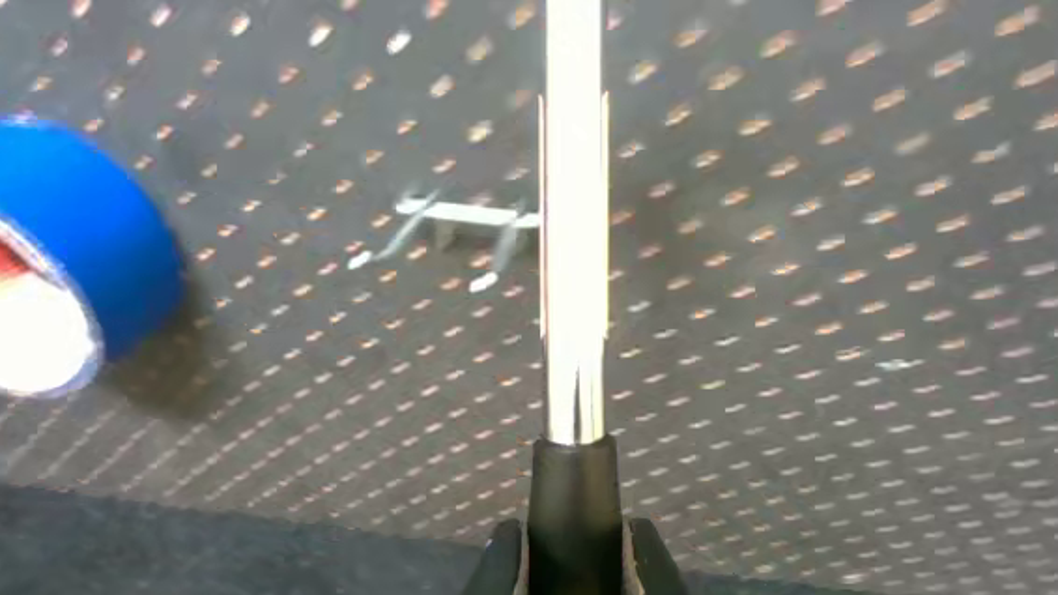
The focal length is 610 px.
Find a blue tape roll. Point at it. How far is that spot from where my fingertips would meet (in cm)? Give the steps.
Where the fingertips would meet: at (574, 531), depth ≈ 9.9 cm
Blue tape roll: at (66, 204), depth ≈ 21.2 cm
Ahead = object depth − fingertip depth = 21.2 − 9.9 = 11.3 cm
Right of the fingertips ≈ -17.7 cm
Down from the fingertips ≈ -7.9 cm
Distance = √(ahead² + right² + down²) = √(11.3² + (-17.7)² + (-7.9)²) = 22.4 cm
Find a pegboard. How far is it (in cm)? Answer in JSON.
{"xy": [894, 384], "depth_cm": 26.1}
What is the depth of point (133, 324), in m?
0.239
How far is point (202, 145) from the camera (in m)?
0.221
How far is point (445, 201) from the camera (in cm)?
22.7
